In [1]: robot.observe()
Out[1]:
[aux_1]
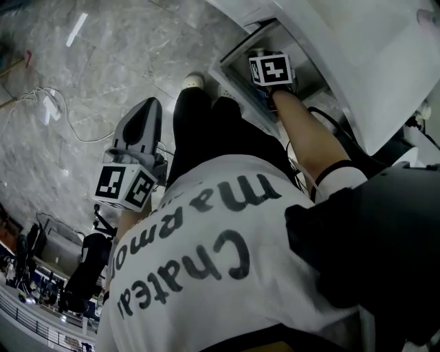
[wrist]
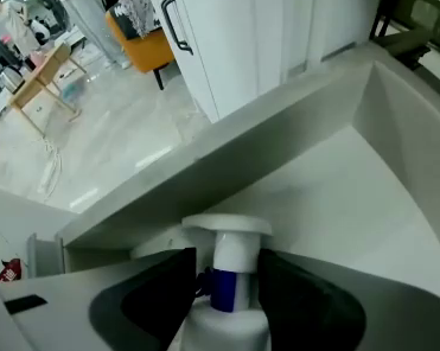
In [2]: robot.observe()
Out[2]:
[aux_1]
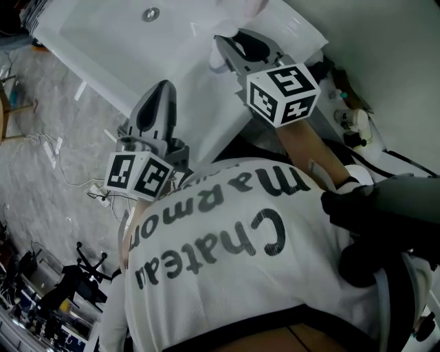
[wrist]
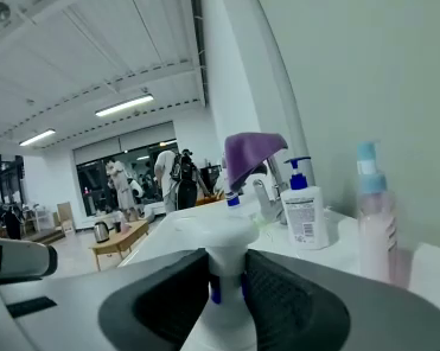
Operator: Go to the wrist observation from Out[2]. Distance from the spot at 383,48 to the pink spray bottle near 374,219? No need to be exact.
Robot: 393 mm
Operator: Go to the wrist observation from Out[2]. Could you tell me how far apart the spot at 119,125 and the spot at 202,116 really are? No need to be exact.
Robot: 1878 mm
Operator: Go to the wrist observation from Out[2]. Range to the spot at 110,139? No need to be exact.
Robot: 3644 mm
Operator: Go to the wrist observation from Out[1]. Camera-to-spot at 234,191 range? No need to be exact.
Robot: 117 mm
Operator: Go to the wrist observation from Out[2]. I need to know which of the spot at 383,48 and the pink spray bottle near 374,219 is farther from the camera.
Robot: The spot at 383,48
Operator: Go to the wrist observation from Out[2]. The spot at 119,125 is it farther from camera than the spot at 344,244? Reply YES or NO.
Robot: YES
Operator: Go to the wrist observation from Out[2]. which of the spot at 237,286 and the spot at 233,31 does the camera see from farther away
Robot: The spot at 233,31
